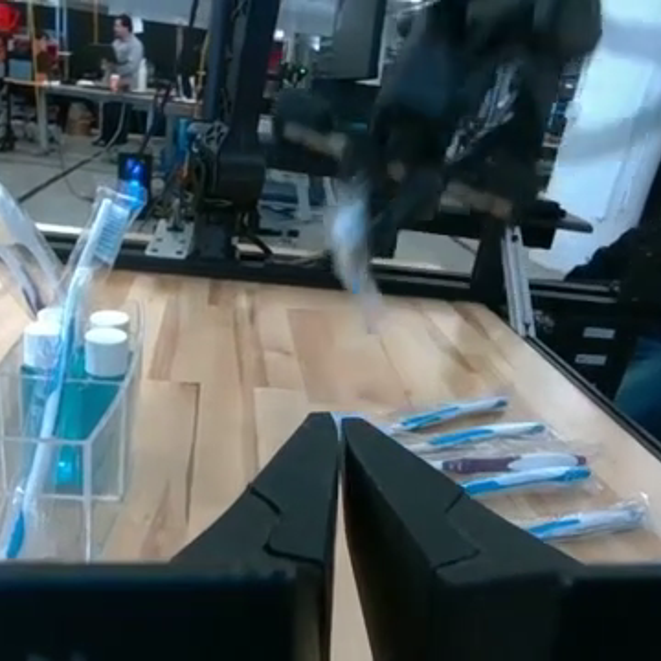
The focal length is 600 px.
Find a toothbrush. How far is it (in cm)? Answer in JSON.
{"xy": [559, 476], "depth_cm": 42.2}
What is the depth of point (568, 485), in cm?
42.3
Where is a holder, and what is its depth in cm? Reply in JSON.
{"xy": [48, 483], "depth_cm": 29.7}
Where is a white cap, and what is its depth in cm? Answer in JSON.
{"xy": [105, 340], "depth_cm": 32.2}
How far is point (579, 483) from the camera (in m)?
0.425
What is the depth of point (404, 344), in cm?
62.9
